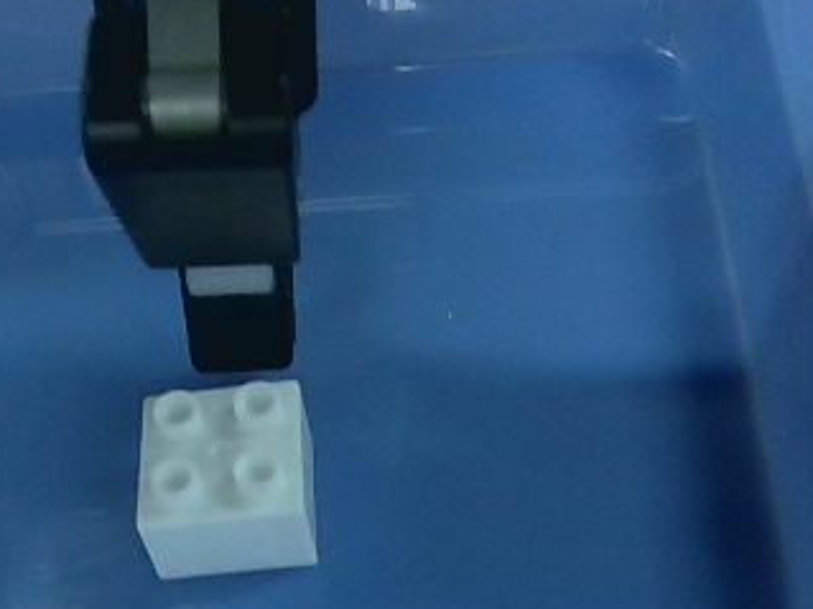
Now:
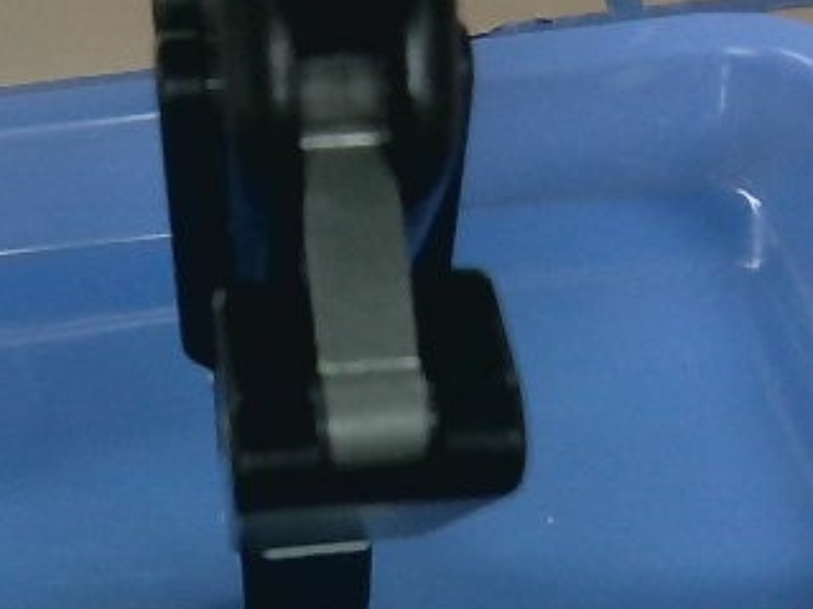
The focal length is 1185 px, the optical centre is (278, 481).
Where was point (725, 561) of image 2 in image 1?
[591, 352]
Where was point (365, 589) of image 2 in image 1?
[288, 358]
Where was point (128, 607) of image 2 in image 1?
[103, 371]
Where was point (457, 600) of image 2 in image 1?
[366, 374]
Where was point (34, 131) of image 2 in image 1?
out of view
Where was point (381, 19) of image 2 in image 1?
moved
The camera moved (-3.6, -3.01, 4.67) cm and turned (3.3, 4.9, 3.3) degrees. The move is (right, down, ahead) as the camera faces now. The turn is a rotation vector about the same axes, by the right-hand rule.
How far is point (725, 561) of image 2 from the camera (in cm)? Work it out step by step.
Same point in image 1: (591, 352)
Lens distortion: small
Without the rotation = (591, 352) rotated by (-3.3, -4.9, -3.3) degrees = (478, 408)
Parallax in x = 478 - 725 = -247 px
Pixels from centre = 478 - 278 = 200 px
Depth = (focal length * move right - pixels from centre * move ahead) / parallax = (1185 * (-3.6) - 200 * 4.67) / (-247) = (-4266 - 934) / (-247) = -5200 / (-247) = 21.1 cm
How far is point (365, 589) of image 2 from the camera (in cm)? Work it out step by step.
Same point in image 1: (288, 358)
Lens distortion: small
Without the rotation = (288, 358) rotated by (-3.3, -4.9, -3.3) degrees = (182, 429)
Parallax in x = 182 - 365 = -183 px
Pixels from centre = 182 - 278 = -96 px
Depth = (focal length * move right - pixels from centre * move ahead) / parallax = (1185 * (-3.6) - (-96) * 4.67) / (-183) = (-4266 - (-448.32)) / (-183) = -3817.68 / (-183) = 20.9 cm
